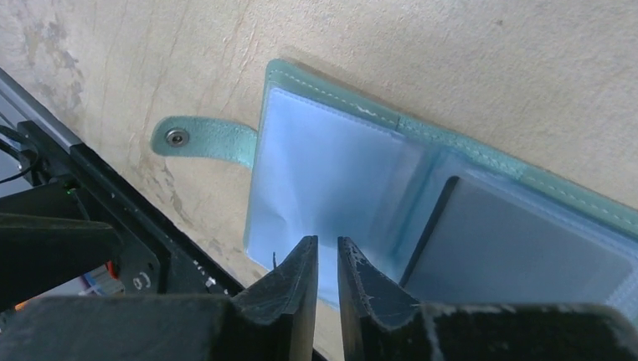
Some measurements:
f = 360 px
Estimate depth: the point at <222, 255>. Close to 230 mm.
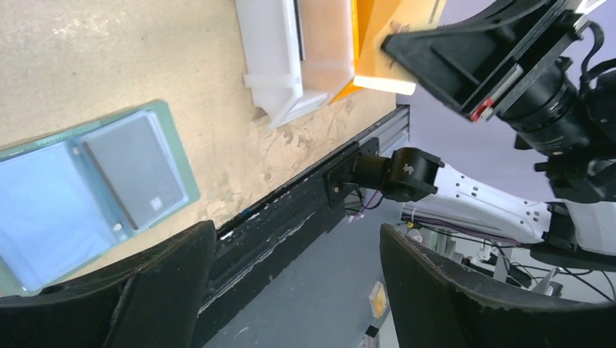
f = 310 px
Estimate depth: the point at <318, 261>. Close to 547 mm.
